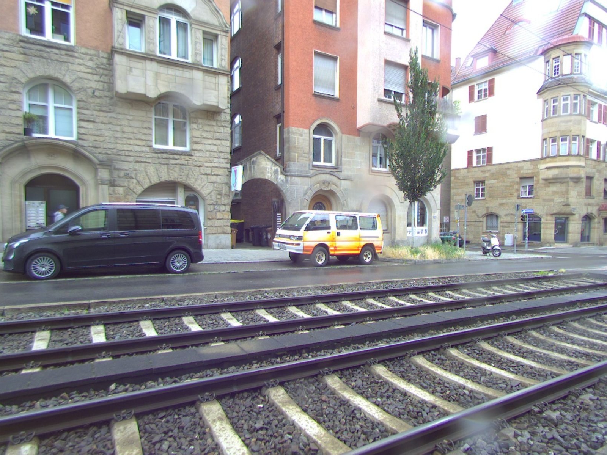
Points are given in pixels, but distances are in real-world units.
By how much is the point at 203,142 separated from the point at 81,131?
4441mm

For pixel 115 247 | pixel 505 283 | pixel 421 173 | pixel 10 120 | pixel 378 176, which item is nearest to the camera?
pixel 115 247

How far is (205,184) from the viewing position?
1568 centimetres

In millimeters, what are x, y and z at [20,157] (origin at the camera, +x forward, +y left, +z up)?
(12398, 9496, 2253)

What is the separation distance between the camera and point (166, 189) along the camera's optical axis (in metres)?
15.3

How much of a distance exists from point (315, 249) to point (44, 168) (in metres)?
9.77

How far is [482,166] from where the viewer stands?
3834 centimetres

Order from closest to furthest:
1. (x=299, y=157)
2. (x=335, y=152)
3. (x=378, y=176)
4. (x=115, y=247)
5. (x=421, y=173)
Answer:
(x=115, y=247) → (x=421, y=173) → (x=299, y=157) → (x=335, y=152) → (x=378, y=176)

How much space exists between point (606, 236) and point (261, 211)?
35.5 metres

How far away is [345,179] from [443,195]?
99.2 ft

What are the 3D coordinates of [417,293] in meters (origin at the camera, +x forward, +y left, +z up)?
(8.76, -2.66, -1.48)

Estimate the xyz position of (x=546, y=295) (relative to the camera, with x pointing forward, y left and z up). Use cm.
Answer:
(812, -522, -141)

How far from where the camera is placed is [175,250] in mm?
10510

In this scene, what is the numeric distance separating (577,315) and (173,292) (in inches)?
372

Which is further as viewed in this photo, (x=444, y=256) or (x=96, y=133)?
(x=444, y=256)

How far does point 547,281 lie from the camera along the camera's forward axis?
11.6 metres

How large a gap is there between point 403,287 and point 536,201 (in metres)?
31.4

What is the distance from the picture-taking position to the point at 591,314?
285 inches

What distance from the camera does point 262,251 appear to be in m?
15.7

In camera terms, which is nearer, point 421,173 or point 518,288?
point 518,288

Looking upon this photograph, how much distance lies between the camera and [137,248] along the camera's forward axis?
32.9 ft

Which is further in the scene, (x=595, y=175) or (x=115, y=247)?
(x=595, y=175)

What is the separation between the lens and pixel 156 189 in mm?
15149
